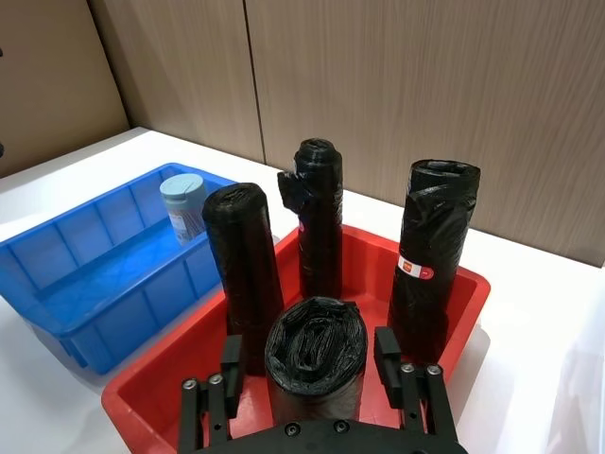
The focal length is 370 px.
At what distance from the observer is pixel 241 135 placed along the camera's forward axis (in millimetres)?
636

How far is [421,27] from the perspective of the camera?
0.38 m

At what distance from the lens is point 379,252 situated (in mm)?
338

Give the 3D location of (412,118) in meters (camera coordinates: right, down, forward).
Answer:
(0.132, -0.129, 0.439)

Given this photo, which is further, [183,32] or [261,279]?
[183,32]

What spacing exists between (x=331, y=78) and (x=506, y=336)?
1.163 ft

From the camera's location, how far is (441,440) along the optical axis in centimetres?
11.0

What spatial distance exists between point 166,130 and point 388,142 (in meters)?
0.49

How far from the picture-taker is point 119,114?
2.599ft

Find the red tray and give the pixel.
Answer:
(181, 378)

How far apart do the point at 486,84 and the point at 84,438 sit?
476 millimetres

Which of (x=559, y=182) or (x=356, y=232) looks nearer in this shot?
(x=356, y=232)

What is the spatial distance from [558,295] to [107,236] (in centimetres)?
50.3

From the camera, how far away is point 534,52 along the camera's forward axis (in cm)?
33.6

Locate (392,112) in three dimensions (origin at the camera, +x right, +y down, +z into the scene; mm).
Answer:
(111, -140, 449)

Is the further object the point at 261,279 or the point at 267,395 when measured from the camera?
the point at 267,395

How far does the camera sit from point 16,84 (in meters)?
0.63

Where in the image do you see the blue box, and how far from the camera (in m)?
(86, 274), 0.426 m

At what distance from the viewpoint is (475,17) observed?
1.147ft
